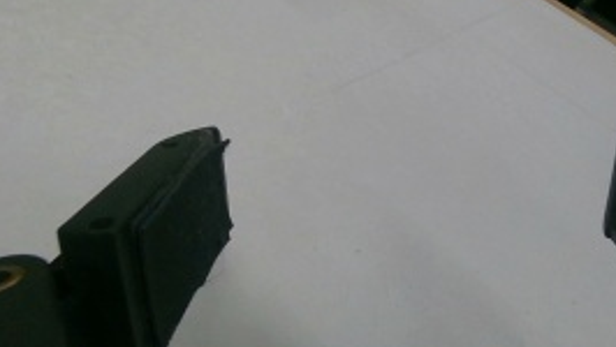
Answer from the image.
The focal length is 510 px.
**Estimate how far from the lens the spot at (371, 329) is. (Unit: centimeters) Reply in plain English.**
Looking through the camera, the spot at (371, 329) is about 14.2 centimeters away.

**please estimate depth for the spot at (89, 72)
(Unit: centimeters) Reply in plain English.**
The distance between the lens and the spot at (89, 72) is 17.9 centimeters.

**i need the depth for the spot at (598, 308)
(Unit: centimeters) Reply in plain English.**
In this image, the depth of the spot at (598, 308) is roughly 17.1 centimeters.

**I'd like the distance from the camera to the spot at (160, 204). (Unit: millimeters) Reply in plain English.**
The distance from the camera to the spot at (160, 204) is 73 millimeters.

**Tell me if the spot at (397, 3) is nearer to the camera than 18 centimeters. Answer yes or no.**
no

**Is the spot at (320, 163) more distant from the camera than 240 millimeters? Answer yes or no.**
no

